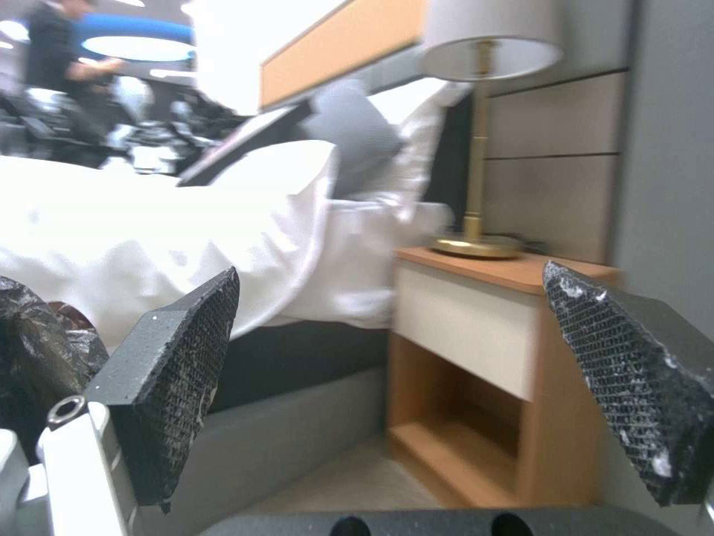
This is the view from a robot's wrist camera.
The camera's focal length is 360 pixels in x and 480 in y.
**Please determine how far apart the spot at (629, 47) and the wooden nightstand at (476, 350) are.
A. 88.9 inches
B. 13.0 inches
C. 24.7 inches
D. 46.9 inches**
C. 24.7 inches

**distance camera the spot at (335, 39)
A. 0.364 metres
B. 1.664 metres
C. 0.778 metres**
B. 1.664 metres

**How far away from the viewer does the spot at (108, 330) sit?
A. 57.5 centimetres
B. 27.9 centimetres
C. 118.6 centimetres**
A. 57.5 centimetres

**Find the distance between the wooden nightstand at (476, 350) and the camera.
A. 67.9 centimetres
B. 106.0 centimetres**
A. 67.9 centimetres

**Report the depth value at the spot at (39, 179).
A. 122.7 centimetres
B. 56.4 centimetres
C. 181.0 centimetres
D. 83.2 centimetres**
B. 56.4 centimetres

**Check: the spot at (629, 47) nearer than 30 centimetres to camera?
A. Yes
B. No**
B. No

